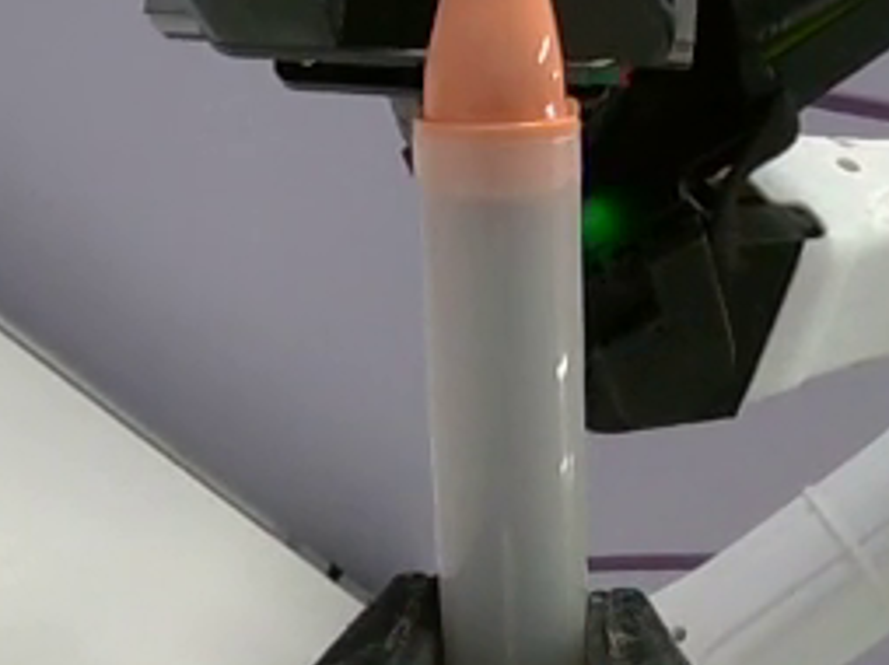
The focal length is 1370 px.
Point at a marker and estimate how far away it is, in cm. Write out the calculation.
Pixel: (505, 404)
Edges: (428, 356), (582, 353)
Size in the image = √((582 - 428)² + (356 - 353)²) = 154 px
Physical size ≈ 1.3 cm
Distance from the camera = focal length · physical size / size in the image = 1370 · 1.3 / 154 = 11.6 cm
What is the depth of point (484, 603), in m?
0.124
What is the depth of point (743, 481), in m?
0.808
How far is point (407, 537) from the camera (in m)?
0.811
